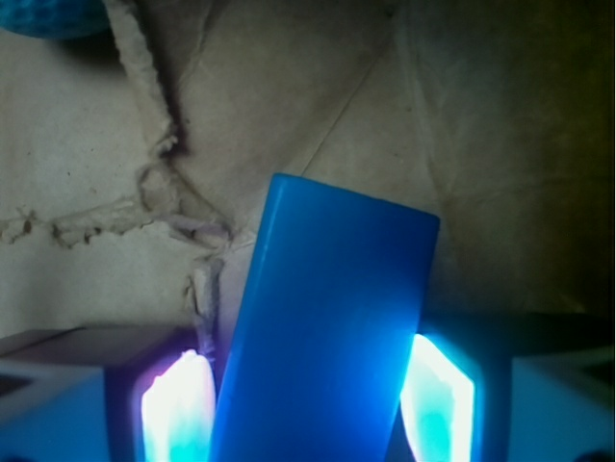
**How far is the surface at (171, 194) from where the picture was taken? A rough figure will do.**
76mm

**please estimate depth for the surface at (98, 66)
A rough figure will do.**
76mm

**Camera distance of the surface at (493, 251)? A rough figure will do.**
81mm

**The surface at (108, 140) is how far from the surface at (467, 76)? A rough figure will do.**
96mm

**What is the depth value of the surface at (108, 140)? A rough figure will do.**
77mm

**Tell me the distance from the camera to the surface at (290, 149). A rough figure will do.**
80mm

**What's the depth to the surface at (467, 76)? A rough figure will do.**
83mm

